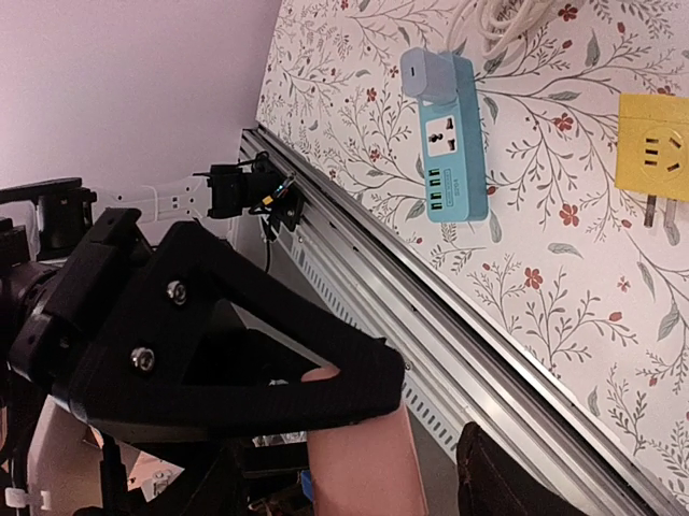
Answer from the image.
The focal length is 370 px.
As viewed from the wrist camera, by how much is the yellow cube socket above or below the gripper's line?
Should be 9.5cm up.

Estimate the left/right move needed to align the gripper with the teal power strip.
Probably 9.1cm right.

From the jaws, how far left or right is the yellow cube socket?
It's 17.1cm right.

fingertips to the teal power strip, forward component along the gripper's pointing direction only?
25.7cm in the pointing direction.

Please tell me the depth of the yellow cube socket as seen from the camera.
Roughly 14.5cm from the viewpoint.

